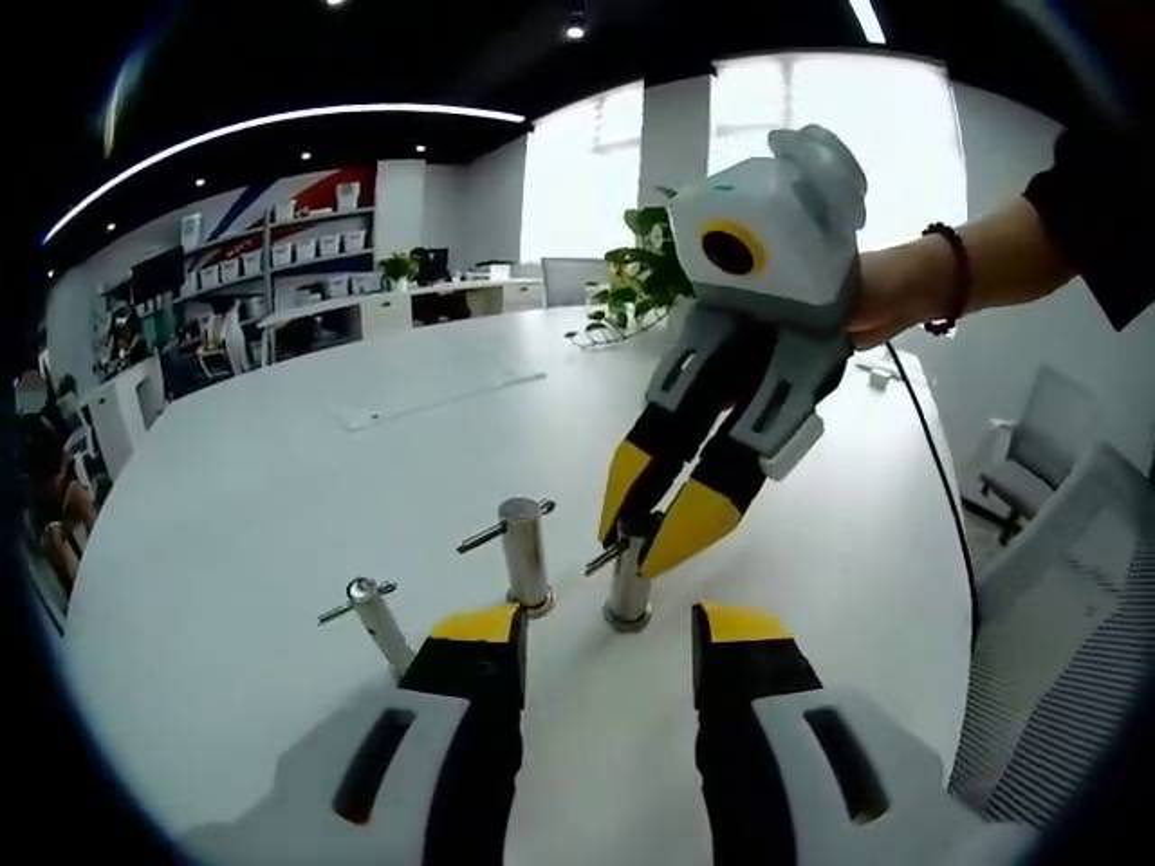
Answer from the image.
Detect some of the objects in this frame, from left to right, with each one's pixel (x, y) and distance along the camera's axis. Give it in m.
- white storage bin: [305, 249]; 3.224 m
- white storage bin: [329, 246]; 3.463 m
- white storage bin: [338, 285]; 3.644 m
- white storage bin: [347, 195]; 3.385 m
- white storage bin: [354, 240]; 3.698 m
- white storage bin: [361, 284]; 3.676 m
- white desk: [379, 313]; 2.367 m
- green potted plant: [399, 267]; 2.726 m
- gray mesh chair: [565, 280]; 1.648 m
- green potted plant: [646, 278]; 0.761 m

